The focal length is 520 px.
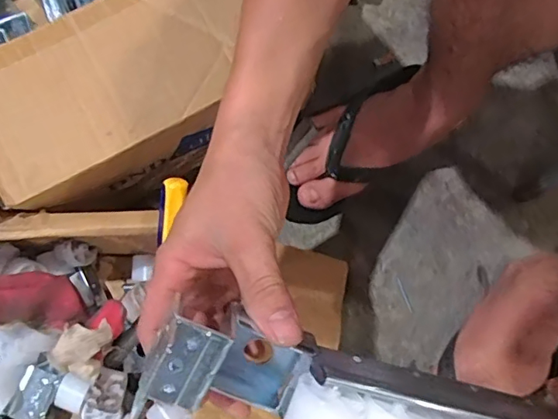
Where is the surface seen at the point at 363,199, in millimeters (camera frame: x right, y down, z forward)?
(88, -12, 589)

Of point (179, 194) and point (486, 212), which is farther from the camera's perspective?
point (486, 212)

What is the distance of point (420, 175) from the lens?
0.613 metres

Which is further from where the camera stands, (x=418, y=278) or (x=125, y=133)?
(x=418, y=278)

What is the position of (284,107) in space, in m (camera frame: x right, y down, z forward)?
(0.002, -0.060, 0.306)

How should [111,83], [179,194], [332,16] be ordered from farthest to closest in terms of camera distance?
[111,83], [179,194], [332,16]

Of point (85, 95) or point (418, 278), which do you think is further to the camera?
point (418, 278)

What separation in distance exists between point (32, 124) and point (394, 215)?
1.262 feet

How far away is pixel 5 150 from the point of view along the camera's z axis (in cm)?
39.6

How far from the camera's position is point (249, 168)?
0.950 ft

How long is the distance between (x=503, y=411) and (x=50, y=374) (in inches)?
13.91

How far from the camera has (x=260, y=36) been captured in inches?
11.88

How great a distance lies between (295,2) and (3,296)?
0.317 meters

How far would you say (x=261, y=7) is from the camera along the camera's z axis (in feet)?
0.992

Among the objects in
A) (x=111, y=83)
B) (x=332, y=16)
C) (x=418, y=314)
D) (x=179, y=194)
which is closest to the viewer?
(x=332, y=16)

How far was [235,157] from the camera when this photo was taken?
0.291 m

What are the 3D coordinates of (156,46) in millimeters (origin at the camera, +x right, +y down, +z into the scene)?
(-107, -142, 440)

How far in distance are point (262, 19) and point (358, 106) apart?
0.985 feet

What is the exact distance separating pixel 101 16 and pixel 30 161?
0.145m

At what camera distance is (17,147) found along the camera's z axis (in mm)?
398

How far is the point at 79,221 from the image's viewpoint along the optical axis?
41.2cm

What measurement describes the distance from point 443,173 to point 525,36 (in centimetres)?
27.5

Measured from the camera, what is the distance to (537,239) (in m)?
0.619
